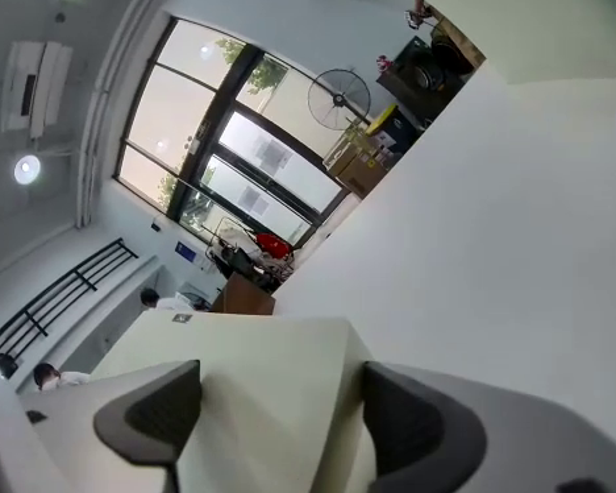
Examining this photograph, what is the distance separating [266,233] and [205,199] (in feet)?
4.312

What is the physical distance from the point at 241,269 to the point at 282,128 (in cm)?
221.3

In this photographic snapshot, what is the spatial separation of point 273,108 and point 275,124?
0.252 meters

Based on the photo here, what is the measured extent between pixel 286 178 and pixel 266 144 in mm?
632

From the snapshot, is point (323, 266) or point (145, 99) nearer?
point (323, 266)

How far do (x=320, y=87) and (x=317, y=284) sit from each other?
3022 mm

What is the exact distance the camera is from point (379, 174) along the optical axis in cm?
226.2

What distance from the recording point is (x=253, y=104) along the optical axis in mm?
2674

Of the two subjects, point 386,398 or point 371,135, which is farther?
point 371,135

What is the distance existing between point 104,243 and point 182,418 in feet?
17.665

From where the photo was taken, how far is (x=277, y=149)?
296.6cm

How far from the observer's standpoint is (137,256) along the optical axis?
355.4 cm

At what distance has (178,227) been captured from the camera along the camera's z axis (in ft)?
11.324

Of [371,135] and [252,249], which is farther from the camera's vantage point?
[252,249]

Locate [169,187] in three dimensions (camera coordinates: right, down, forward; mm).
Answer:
(-2665, -1208, 3240)

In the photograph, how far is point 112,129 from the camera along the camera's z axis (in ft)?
7.926

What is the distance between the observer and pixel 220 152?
298.6 centimetres

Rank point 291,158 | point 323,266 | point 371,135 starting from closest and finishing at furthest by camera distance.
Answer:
point 323,266, point 371,135, point 291,158

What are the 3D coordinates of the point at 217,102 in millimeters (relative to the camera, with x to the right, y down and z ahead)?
(-1332, -2321, 2569)

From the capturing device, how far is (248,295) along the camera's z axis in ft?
1.292

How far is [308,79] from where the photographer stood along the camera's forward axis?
2486 mm

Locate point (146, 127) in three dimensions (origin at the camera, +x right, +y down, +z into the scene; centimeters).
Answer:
(-294.7, -237.2, 273.0)

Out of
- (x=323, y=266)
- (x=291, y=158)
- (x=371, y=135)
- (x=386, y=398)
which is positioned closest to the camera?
(x=386, y=398)
